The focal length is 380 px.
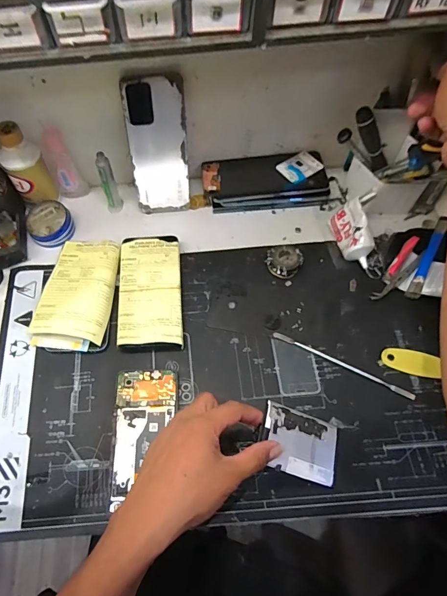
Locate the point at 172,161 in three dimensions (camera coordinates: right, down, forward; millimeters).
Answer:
(-70, -176, 518)

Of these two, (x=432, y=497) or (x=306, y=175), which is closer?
(x=432, y=497)

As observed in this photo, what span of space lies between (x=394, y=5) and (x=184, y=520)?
436 millimetres

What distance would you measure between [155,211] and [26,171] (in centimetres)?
17.4

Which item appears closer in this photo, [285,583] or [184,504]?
[184,504]

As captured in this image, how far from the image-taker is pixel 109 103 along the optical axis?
0.487 m

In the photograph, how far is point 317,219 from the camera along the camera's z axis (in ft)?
1.844

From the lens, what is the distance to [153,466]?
300mm

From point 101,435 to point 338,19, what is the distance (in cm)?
43.8

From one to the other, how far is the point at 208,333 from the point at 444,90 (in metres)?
0.322

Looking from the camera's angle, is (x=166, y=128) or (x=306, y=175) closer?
(x=166, y=128)

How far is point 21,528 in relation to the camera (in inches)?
13.25

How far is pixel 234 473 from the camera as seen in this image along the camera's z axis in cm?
30.4

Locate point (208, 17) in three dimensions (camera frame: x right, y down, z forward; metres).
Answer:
(-0.014, -0.218, 0.327)

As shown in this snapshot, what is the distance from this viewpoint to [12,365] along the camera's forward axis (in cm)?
42.7

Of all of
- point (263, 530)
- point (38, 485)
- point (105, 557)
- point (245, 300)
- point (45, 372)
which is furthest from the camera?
point (263, 530)

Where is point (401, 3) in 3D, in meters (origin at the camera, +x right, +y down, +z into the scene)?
(0.138, -0.228, 0.341)

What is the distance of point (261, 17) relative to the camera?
12.81 inches

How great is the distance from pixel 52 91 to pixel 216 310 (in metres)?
0.325

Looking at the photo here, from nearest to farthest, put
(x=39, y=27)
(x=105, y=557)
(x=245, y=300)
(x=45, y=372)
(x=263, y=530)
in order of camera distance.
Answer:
(x=105, y=557) → (x=39, y=27) → (x=45, y=372) → (x=245, y=300) → (x=263, y=530)

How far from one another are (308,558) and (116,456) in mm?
857

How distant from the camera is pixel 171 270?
0.486m

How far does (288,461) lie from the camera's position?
35.8 cm
